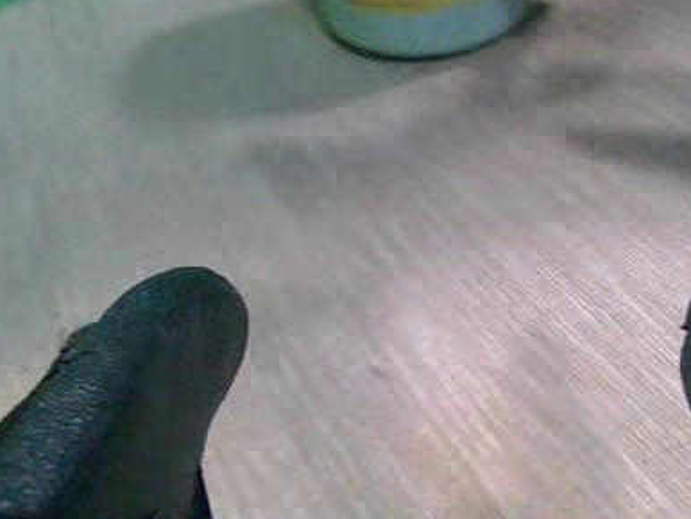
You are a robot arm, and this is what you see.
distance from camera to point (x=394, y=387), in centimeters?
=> Point (x=394, y=387) sits about 17.2 cm away.
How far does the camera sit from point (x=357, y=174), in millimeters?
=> I'd say 220 mm.
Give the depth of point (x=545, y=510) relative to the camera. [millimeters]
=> 147 mm, roughly.
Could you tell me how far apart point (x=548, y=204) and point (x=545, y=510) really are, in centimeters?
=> My estimate is 8.7 cm.
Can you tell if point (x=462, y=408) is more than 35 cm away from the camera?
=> nope
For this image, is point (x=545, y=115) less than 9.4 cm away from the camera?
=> nope
